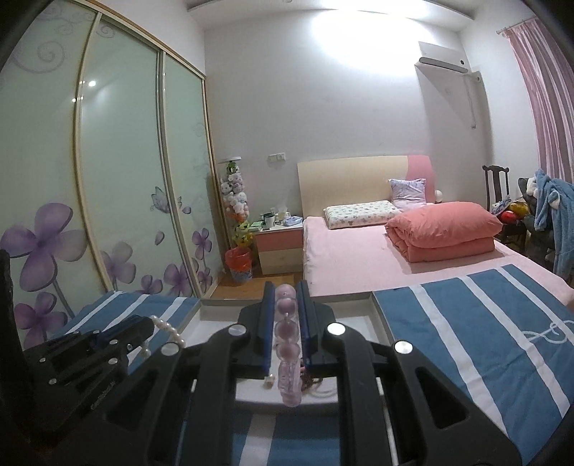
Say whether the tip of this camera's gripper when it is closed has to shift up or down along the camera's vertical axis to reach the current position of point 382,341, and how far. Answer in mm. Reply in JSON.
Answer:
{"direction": "down", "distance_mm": 117}

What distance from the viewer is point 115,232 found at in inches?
36.58

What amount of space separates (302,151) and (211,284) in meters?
1.599

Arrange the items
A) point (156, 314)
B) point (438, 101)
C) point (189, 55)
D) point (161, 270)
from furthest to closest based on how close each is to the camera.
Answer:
point (438, 101) → point (189, 55) → point (161, 270) → point (156, 314)

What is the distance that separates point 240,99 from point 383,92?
1.567m

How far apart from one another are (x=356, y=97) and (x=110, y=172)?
7.518 feet

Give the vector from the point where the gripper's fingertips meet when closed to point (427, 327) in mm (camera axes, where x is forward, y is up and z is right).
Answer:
(148, -113, 225)

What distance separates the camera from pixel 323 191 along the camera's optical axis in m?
2.171

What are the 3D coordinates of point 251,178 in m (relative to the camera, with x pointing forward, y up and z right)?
(2.270, 0.585, -0.363)

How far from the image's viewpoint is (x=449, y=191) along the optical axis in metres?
2.072

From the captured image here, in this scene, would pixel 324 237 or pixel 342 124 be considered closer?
pixel 324 237

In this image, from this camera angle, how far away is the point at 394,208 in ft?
5.911

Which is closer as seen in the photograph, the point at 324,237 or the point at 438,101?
the point at 324,237

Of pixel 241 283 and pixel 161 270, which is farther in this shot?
pixel 241 283

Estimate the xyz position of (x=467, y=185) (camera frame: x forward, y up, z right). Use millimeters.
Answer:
(2013, 611, 2273)

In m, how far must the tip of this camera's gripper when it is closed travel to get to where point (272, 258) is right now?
2.010

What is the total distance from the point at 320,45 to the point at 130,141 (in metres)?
2.177

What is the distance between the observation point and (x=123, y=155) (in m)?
0.989

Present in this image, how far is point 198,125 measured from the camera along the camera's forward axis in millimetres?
1911

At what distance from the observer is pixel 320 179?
215.0 centimetres

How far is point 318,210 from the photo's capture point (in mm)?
2220

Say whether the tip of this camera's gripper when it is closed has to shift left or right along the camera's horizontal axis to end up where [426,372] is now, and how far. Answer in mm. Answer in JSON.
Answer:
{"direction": "right", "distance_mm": 43}

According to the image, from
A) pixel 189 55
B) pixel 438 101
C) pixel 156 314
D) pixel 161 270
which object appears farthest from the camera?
pixel 438 101

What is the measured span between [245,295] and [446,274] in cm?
155.1

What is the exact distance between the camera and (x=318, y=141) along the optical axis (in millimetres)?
2107

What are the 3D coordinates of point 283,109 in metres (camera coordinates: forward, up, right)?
(2.044, 1.299, -0.021)

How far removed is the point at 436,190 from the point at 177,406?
2.719 metres
